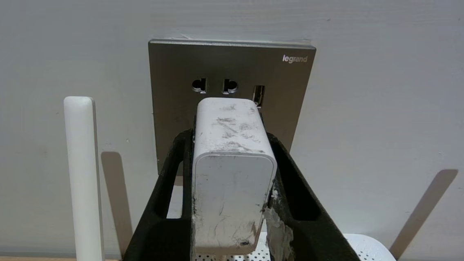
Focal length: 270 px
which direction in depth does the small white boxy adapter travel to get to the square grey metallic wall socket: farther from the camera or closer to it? farther
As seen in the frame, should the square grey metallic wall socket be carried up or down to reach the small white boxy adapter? down
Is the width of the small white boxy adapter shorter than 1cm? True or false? false
